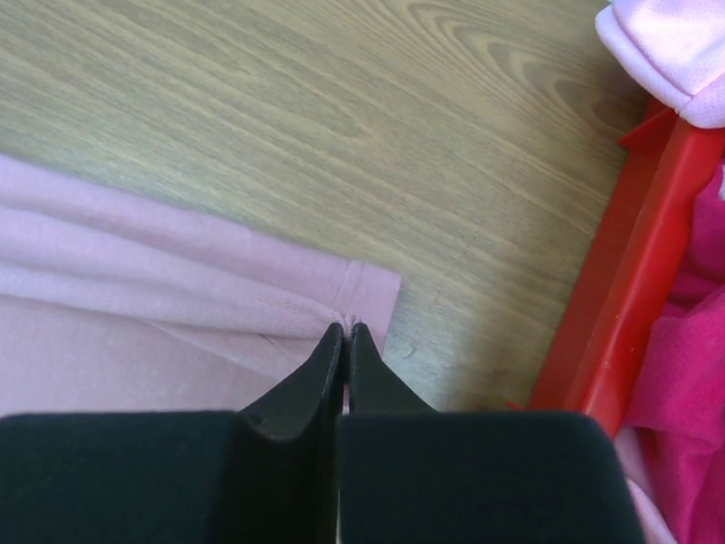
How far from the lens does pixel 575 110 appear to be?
0.239 meters

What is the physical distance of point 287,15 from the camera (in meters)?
0.232

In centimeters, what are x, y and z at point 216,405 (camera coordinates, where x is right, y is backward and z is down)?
(-6.8, -21.0, 6.3)

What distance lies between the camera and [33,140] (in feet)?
0.703

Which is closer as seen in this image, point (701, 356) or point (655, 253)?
point (701, 356)

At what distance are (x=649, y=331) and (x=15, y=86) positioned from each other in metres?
0.292

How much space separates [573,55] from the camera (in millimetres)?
243

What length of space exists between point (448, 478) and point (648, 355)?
0.439 feet

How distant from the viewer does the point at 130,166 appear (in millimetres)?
217

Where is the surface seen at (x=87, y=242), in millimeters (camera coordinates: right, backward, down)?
(-127, -207, -13)

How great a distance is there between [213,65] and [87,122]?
0.066 metres

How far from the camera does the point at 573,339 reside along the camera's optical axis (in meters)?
0.201

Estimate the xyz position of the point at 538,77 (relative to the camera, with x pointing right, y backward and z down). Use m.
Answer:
(0.094, -0.239, -0.104)

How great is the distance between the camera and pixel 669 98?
157 mm

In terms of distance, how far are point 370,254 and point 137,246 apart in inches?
4.31

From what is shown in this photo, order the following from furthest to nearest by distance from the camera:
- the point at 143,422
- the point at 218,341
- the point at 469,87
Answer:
the point at 469,87, the point at 218,341, the point at 143,422

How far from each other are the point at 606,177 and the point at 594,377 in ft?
0.444

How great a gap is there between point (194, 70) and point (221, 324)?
0.127m

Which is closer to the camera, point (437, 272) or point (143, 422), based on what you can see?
point (143, 422)

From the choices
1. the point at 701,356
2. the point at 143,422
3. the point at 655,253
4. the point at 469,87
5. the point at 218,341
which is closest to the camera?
the point at 143,422

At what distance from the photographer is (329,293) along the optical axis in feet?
0.709

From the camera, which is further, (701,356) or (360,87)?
(360,87)

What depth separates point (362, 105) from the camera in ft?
0.754
